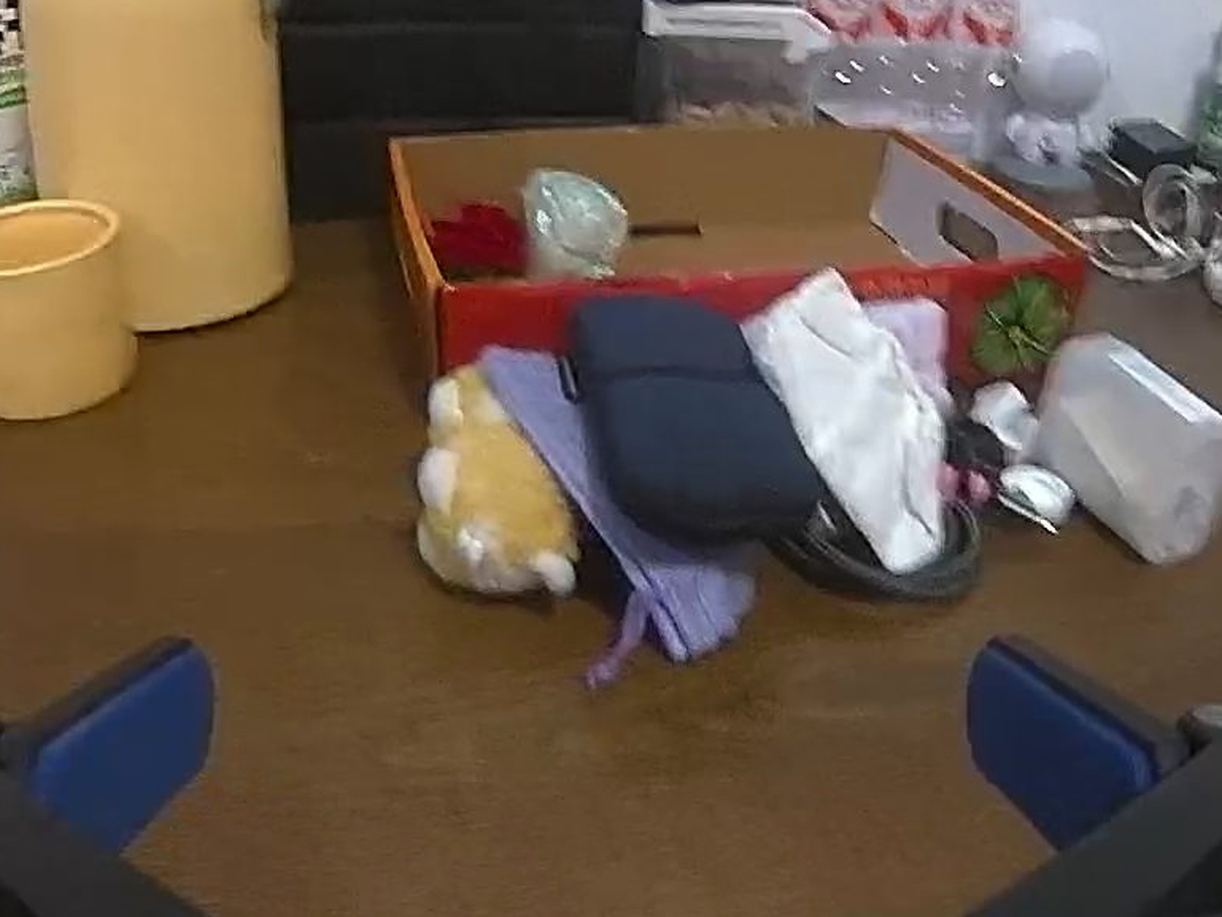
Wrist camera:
gripper aperture needed for the yellow plush toy seen at (501, 525)? Tell me briefly. Answer: Something like 1.9 in.
Please tell me how long the yellow plush toy seen at (501, 525) is. Tell me briefly. Answer: Around 2.8 in, longest side.
I need the actual distance from the red cardboard box seen at (739, 216) to the yellow plush toy seen at (501, 525), not the on-screen one. Tell me briefly. Answer: Somewhere around 15.9 in.
How far off is the navy pouch seen at (695, 445) from whoever took this picture? Tell me briefly. Answer: Around 15.6 in.
